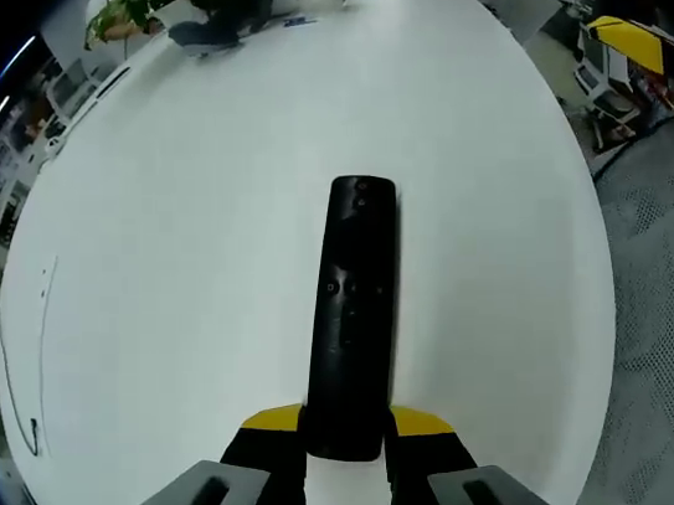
> Determine whether the white table at pixel <189, 204> or the long black remote control at pixel <355, 310> is closer to the camera.
The long black remote control.
> How much farther into the scene does the point at <190, 214> lie than the point at <473, 426> (cm)?
About 6.6 centimetres.
> For this image, determine the depth of the point at <226, 139>. (Unit: cm)
About 19.7 centimetres.
